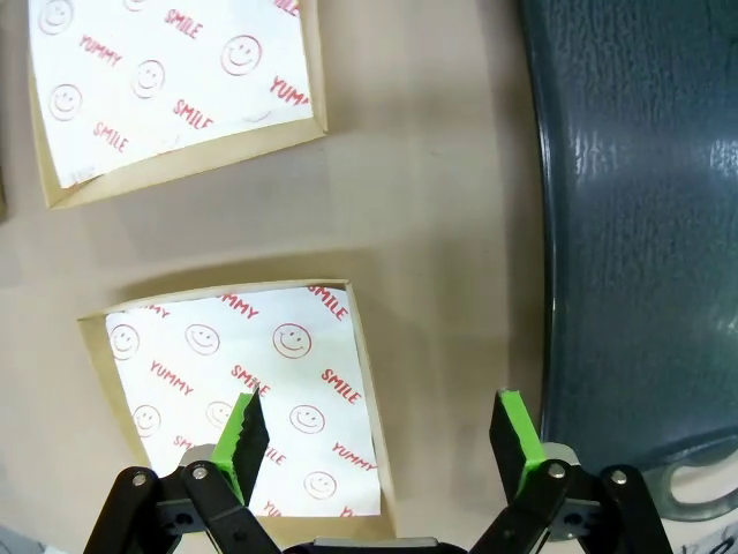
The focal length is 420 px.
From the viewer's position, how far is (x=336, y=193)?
0.543 ft

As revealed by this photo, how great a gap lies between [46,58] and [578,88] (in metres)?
0.227

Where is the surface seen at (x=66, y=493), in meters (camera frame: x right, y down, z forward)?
(-0.255, 0.174, 0.253)

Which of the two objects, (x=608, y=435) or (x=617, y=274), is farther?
(x=608, y=435)

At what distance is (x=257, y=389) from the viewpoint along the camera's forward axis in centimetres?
19.8

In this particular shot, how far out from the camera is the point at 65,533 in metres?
0.280

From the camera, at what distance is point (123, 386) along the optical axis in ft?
0.599

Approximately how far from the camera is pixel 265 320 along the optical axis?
18.5 cm

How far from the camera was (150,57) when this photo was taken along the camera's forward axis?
147 mm

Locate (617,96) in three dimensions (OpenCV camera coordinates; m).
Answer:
(0.100, -0.077, 0.136)

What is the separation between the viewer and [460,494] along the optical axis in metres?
0.213

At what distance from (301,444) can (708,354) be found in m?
0.225

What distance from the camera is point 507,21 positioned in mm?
137

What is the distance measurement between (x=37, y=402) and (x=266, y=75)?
0.266 meters

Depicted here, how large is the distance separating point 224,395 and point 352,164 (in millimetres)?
130

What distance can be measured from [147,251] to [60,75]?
0.096m

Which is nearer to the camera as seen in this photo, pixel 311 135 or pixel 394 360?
pixel 311 135

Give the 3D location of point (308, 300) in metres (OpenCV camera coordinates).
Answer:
(-0.026, 0.006, 0.179)

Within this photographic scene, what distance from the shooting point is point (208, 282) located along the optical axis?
0.182 metres

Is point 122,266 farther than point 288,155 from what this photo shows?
Yes

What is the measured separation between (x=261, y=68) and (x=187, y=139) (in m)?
0.044
